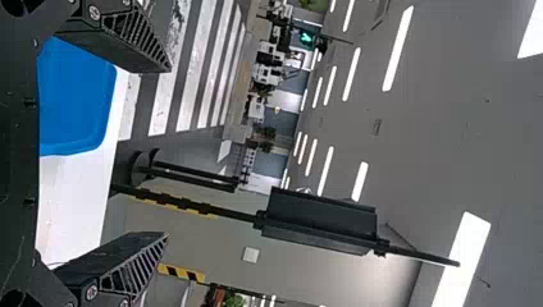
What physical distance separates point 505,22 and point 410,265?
2.137 m

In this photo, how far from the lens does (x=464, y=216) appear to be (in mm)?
2082

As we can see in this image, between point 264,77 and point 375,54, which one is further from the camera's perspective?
point 264,77

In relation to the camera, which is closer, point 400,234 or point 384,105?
point 400,234

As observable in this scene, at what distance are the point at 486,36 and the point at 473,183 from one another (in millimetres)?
1279

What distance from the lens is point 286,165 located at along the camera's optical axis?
34.236 feet

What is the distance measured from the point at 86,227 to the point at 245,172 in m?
9.422

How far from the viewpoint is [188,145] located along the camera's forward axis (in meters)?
3.796

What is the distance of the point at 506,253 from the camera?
1691 mm

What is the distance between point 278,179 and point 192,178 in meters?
8.317

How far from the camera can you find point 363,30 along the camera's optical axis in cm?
603.4

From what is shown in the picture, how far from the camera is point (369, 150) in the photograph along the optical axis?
4222mm

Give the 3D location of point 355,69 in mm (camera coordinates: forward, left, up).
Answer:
(5958, -1792, 1775)

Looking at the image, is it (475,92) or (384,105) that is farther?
(384,105)

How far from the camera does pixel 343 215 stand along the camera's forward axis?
1.741 meters

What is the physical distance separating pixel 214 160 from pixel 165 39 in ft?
12.960

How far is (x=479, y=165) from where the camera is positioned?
2.065 metres

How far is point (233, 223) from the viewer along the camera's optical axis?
237.1 centimetres

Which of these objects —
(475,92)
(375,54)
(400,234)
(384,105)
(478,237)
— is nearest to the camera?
(478,237)

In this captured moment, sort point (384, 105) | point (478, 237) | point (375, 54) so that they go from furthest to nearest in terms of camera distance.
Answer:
point (375, 54), point (384, 105), point (478, 237)

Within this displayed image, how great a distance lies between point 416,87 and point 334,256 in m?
2.204

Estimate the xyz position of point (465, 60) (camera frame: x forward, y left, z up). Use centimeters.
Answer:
(250.8, -176.5, 83.5)

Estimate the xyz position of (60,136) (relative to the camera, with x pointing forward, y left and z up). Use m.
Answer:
(0.356, 0.274, 0.020)
